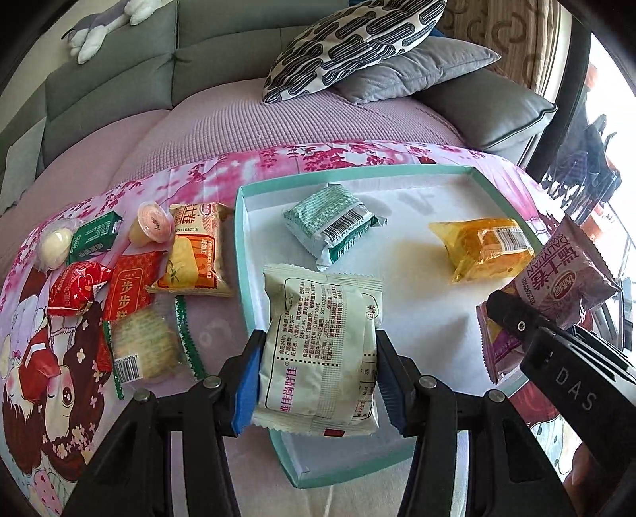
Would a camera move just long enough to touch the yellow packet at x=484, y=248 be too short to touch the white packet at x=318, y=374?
No
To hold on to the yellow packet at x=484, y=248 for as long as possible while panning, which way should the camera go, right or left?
Right
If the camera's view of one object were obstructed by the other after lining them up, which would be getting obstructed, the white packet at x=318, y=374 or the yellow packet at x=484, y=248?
The yellow packet
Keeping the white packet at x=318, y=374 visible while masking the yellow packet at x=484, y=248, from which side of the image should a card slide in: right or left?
Right
